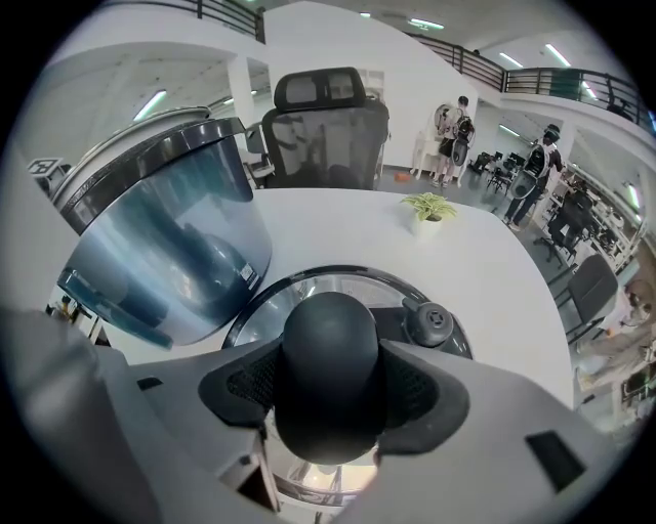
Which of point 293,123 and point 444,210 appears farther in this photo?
point 293,123

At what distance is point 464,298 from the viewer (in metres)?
0.169

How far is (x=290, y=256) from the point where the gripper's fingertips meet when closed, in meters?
0.156

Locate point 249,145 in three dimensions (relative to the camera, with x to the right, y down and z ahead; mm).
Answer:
(-1188, -1711, 1756)

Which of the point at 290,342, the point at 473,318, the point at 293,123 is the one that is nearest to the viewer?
the point at 290,342

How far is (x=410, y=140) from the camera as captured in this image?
2382 millimetres

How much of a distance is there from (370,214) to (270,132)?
61.8 centimetres

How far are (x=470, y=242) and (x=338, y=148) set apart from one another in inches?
22.84

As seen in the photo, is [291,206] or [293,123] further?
[293,123]

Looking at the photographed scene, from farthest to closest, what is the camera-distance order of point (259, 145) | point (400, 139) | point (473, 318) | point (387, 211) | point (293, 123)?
point (400, 139)
point (259, 145)
point (293, 123)
point (387, 211)
point (473, 318)

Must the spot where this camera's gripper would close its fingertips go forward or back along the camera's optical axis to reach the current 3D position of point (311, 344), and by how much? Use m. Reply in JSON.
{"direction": "back", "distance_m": 0.032}

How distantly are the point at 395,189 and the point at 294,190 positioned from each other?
2.354 m

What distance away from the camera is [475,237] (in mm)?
243

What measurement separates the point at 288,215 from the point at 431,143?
10.786ft

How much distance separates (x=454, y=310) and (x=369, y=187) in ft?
1.962

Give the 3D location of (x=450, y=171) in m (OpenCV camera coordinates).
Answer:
(2.235, -1.760, 2.246)

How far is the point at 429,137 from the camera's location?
210.0 cm

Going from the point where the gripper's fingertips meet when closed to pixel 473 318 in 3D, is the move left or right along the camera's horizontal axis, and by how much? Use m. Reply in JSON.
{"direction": "right", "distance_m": 0.185}

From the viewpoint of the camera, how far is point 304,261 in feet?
0.745

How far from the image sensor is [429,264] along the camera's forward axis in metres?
0.209

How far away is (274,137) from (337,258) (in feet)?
2.183

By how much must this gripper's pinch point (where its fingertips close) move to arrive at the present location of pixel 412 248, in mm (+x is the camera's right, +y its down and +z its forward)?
(136, -79, 126)

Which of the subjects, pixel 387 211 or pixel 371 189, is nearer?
pixel 387 211

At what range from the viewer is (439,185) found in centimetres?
240.6

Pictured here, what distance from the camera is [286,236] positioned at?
0.268 metres

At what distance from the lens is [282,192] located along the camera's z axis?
0.401m

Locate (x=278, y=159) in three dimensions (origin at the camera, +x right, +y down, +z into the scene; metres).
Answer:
(-0.236, -0.462, 0.584)
